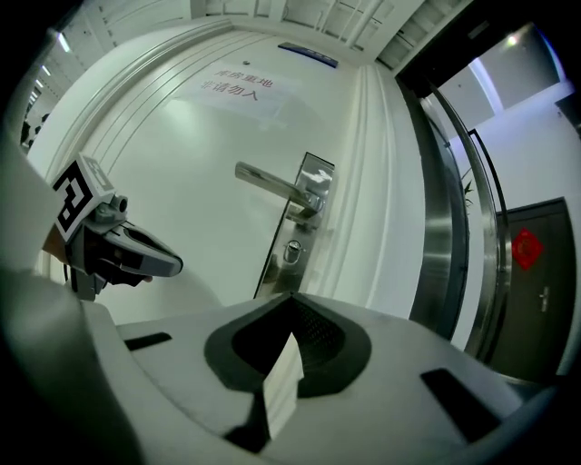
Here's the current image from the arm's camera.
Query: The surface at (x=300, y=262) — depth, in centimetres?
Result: It's roughly 22.7 centimetres from the lens.
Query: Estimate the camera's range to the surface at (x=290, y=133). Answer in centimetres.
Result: Close to 26.7 centimetres.
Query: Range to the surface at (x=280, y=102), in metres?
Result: 0.271 metres, roughly.
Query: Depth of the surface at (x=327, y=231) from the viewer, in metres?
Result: About 0.240 metres.
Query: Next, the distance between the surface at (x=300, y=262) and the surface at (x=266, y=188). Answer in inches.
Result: ~5.1 inches
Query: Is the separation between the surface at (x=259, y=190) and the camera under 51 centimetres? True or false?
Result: true
